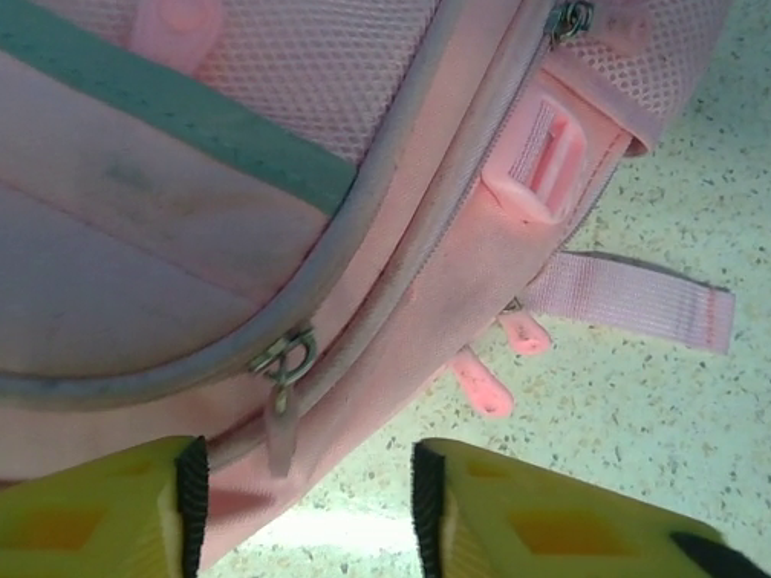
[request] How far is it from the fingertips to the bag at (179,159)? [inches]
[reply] 2.1 inches
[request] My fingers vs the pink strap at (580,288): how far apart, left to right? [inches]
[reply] Right 4.2 inches
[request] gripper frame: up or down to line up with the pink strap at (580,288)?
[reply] Down
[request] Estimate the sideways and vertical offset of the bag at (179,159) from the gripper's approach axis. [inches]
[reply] Left 0.8 inches, up 1.7 inches
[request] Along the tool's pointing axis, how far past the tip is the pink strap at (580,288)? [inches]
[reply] 5.4 inches
